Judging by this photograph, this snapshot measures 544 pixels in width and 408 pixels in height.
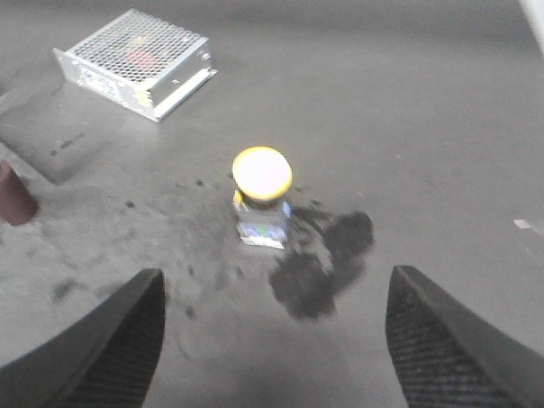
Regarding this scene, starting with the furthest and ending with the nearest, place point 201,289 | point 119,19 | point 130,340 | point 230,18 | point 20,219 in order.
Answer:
point 230,18
point 119,19
point 20,219
point 201,289
point 130,340

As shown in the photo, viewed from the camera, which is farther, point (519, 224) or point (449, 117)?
point (449, 117)

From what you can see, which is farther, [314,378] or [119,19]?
[119,19]

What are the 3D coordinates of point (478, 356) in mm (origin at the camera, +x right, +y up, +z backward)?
(35, -26, -77)

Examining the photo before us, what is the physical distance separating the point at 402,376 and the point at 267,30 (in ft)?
1.633

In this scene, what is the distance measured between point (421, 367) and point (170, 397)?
23.2 cm

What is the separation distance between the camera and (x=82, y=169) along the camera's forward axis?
404mm

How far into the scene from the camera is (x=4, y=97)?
46.4 centimetres

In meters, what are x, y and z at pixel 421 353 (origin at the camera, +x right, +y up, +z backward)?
(0.032, -0.032, -0.098)

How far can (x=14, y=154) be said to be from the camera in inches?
16.36

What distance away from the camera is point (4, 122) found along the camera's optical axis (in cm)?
44.2

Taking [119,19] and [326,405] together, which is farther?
[119,19]

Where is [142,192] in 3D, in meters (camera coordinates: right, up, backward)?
(-0.112, 0.010, -0.388)

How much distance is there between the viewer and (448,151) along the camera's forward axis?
413 millimetres

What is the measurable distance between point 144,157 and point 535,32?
472mm

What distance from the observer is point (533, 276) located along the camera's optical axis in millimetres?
337

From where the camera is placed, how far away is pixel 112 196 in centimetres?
38.6

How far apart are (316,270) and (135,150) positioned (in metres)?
0.204

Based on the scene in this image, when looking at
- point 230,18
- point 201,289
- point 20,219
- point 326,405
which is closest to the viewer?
point 326,405

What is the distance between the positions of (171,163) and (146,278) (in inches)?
12.28

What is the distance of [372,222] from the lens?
368 millimetres

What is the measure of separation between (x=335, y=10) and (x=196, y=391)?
0.474 m

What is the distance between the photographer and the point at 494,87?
46.7cm
